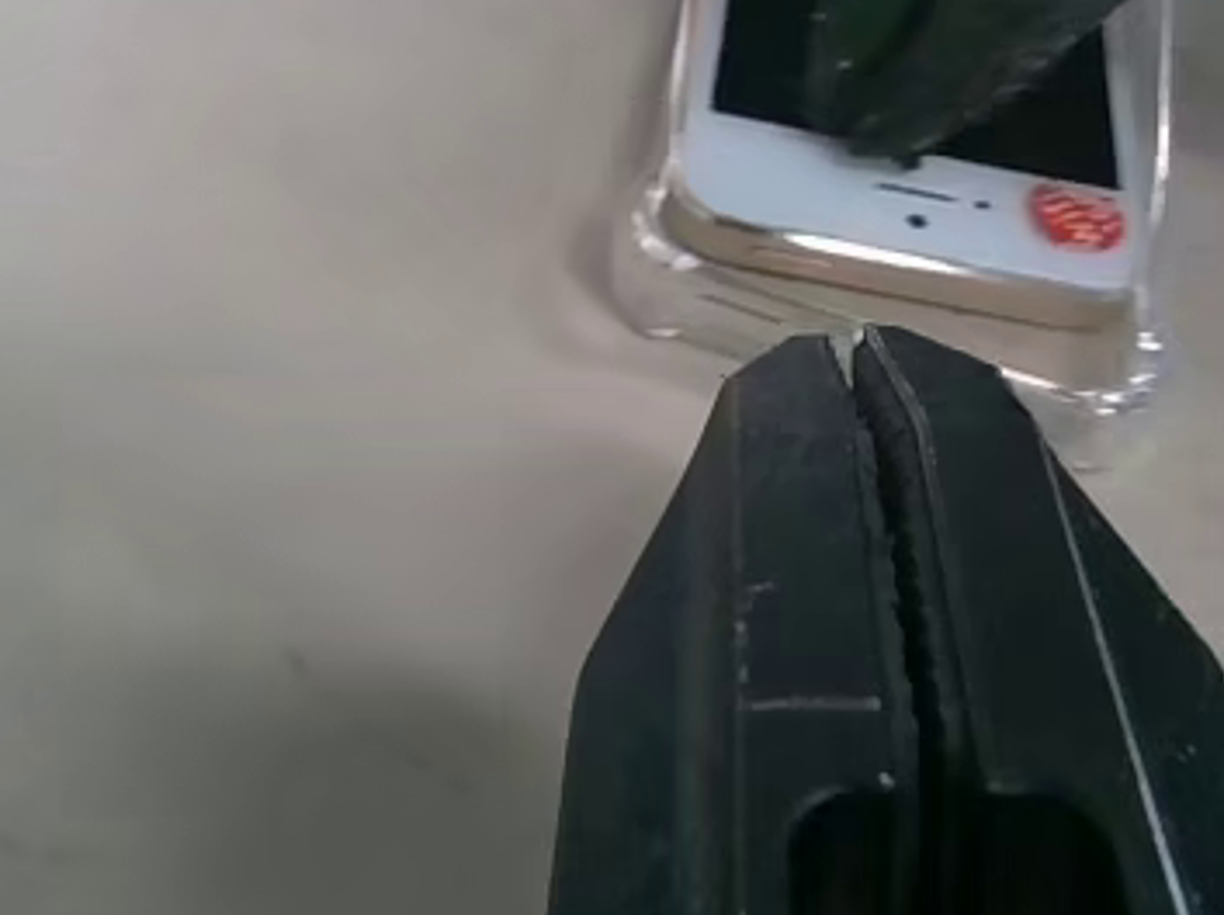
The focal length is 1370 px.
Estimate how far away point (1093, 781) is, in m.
0.06
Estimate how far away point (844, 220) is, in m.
0.15
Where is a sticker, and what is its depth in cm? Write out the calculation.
Position in the image: (1080, 216)
Opposite edges: (1031, 218), (1125, 218)
Size in pixels = 1125 - 1031 = 94 px
Actual size: about 1.1 cm
Distance = focal length * actual size / size in pixels = 1370 * 1.1 / 94 = 16.0 cm
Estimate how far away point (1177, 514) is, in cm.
14.0
